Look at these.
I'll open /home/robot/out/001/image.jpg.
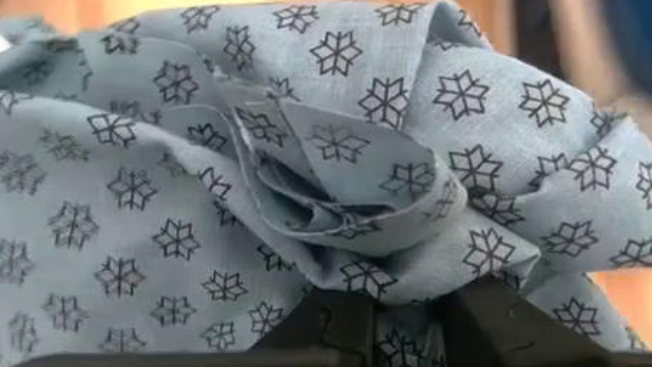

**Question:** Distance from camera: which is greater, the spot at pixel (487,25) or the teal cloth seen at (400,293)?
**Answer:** the spot at pixel (487,25)

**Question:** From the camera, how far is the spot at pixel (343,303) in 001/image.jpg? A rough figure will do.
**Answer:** 7 centimeters

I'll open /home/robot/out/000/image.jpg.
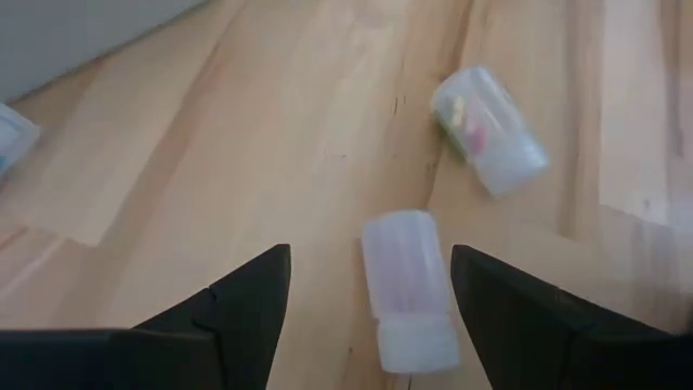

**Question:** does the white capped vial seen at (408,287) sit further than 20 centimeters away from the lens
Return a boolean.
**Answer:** false

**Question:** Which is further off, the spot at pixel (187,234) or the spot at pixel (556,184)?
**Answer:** the spot at pixel (556,184)

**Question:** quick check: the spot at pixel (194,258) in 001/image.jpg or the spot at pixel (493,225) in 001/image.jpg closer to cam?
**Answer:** the spot at pixel (493,225) in 001/image.jpg

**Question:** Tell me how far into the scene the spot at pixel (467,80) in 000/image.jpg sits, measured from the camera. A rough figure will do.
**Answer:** 17 centimeters

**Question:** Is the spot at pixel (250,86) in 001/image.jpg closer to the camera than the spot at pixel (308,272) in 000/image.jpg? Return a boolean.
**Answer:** true

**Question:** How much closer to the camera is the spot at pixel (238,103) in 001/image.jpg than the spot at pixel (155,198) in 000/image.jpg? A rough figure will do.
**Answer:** 7 centimeters

